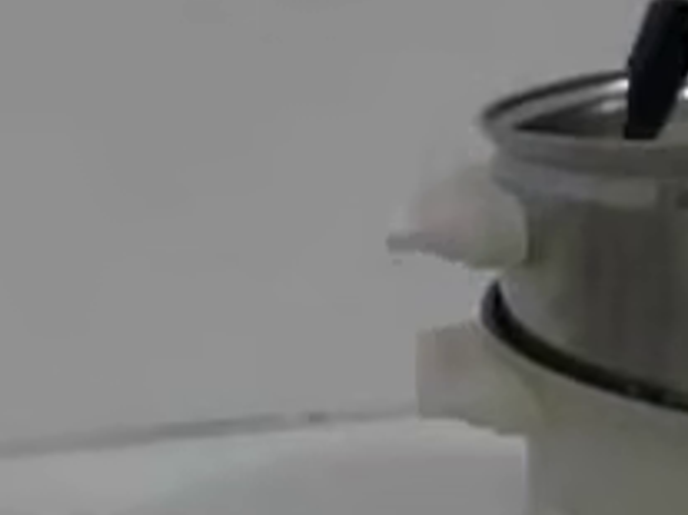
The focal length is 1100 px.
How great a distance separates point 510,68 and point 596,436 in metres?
0.371

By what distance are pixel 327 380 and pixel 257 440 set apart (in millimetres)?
60

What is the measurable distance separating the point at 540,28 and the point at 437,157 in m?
0.093

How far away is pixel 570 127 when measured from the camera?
0.465 meters

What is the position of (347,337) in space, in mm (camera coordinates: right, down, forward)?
(0, 51, 703)

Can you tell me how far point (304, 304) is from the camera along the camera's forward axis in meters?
0.697

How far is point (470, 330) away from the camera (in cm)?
42.0

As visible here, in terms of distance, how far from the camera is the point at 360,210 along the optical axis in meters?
0.687

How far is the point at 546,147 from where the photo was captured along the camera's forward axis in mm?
334

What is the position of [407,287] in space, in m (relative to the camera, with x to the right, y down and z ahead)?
(0.036, 0.019, 0.699)

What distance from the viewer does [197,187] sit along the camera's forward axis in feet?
2.223

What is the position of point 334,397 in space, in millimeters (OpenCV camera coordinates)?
(-9, 90, 712)

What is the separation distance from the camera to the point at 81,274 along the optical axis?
68.4cm

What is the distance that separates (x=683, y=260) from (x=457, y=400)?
11.5 centimetres

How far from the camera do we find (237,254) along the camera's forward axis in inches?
27.09

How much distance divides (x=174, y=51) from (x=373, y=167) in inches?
5.51

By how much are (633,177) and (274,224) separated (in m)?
0.396

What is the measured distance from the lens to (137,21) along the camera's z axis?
0.654 metres
